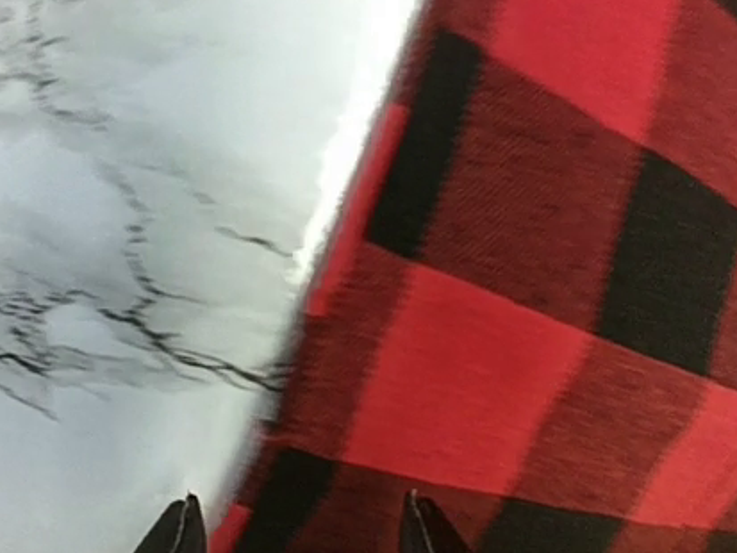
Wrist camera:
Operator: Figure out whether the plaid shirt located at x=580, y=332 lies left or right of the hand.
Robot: right
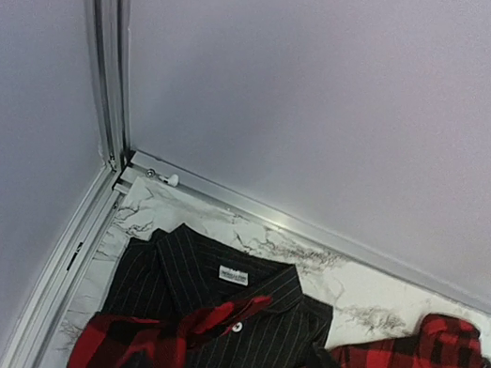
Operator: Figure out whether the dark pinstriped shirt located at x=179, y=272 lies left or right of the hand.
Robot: left
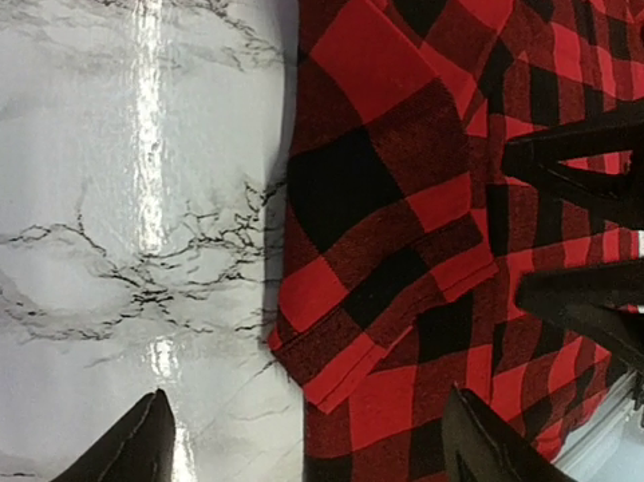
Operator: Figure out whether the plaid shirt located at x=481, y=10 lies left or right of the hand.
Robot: right
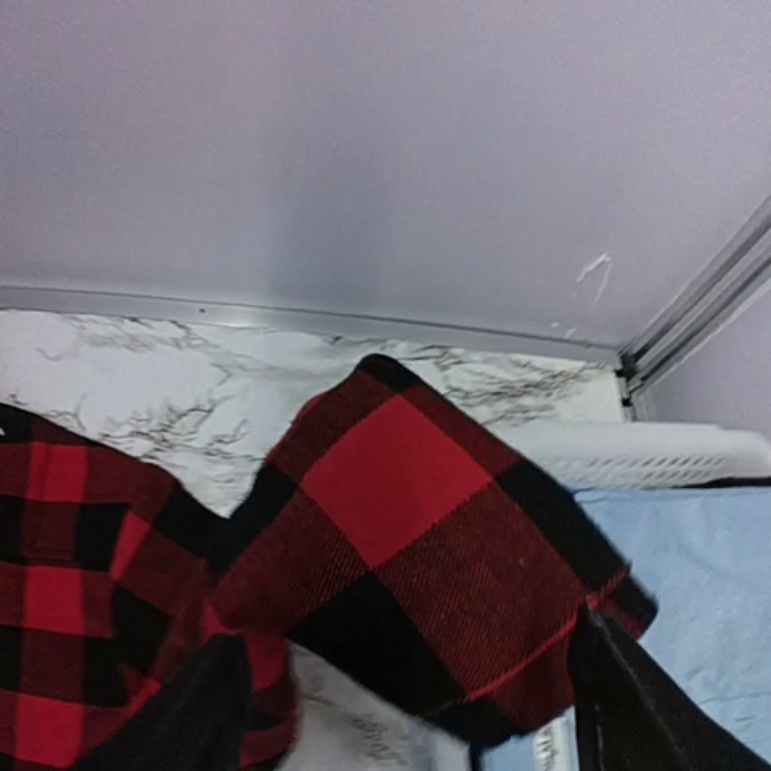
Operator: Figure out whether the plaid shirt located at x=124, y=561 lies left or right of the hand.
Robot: left
